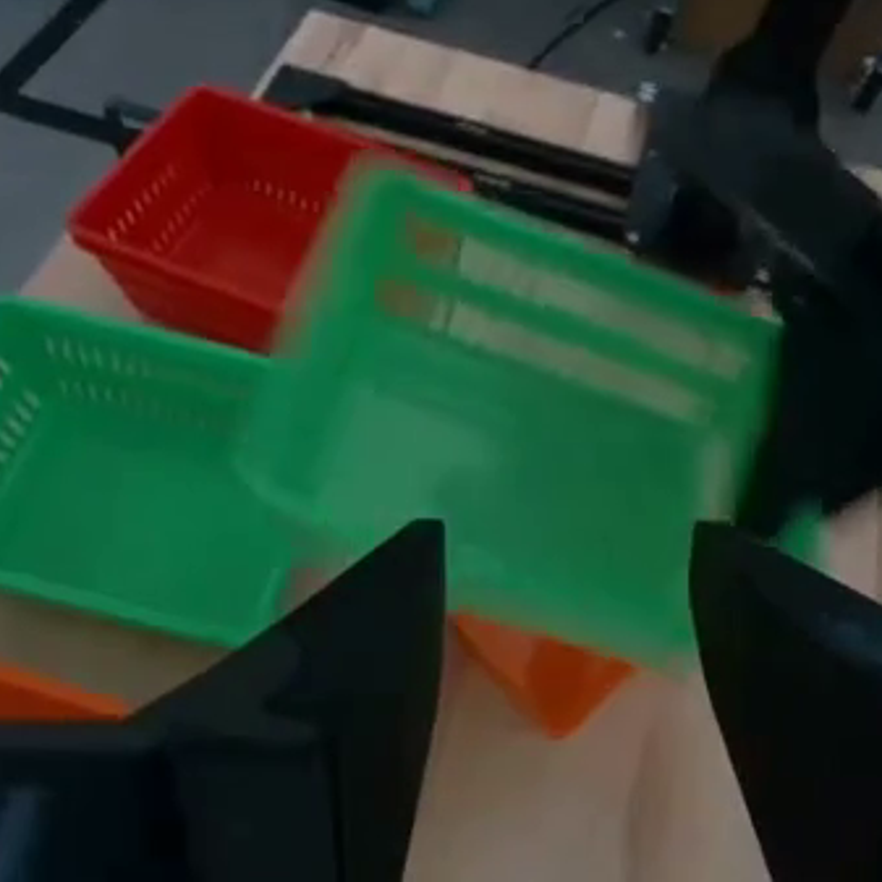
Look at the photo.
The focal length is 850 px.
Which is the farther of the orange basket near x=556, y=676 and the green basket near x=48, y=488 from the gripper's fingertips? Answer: The orange basket
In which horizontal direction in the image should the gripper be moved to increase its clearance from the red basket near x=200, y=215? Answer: Right
